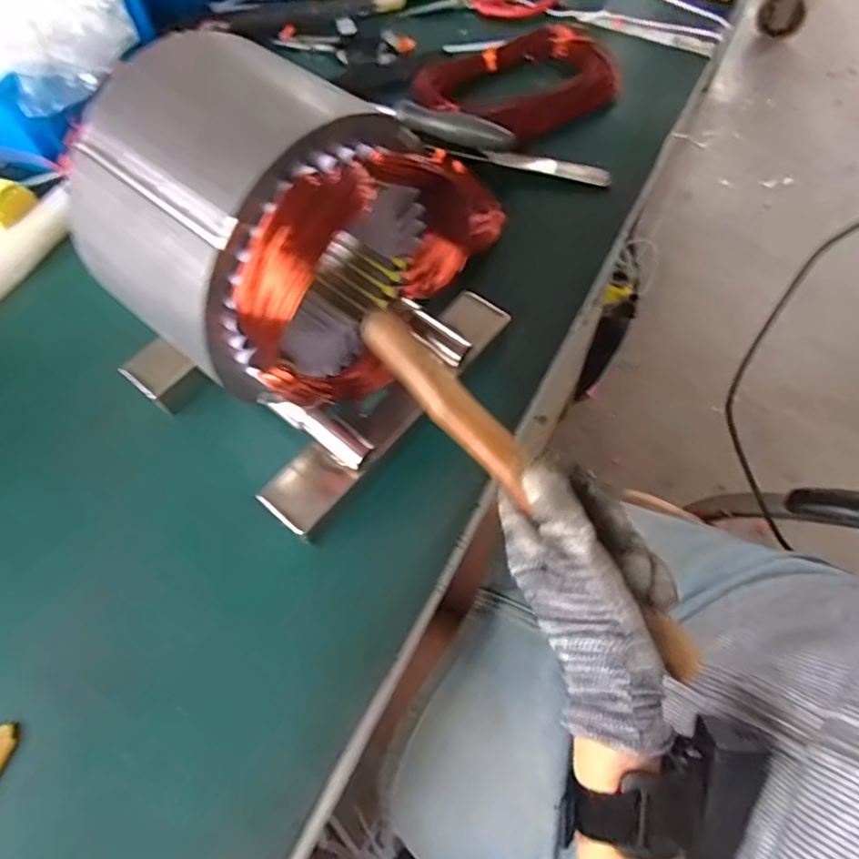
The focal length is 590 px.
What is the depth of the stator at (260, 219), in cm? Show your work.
Opposite edges: (74, 136), (392, 378)
Physical span ≈ 20.4 cm
Span in pixels = √((392 − 74)² + (378 − 136)²) = 400 px
Depth = focal length × physical span ÷ span in pixels = 590 × 20.4 ÷ 400 = 30.1 cm
